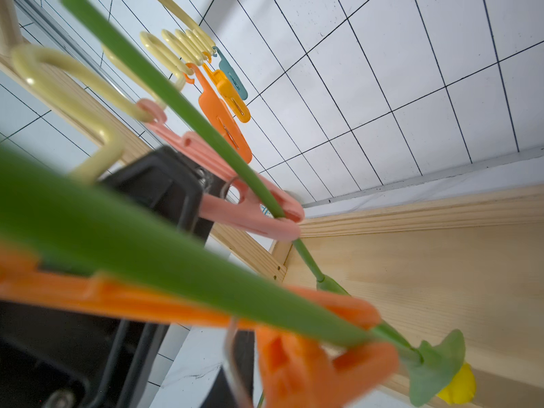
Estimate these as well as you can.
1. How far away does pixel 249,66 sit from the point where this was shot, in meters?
0.459 meters
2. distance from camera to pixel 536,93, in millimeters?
314 millimeters
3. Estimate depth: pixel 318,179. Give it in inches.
23.1 inches
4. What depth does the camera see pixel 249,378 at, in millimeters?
75 millimeters
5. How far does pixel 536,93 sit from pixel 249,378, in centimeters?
47.7 centimeters
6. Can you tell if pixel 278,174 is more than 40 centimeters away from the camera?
yes
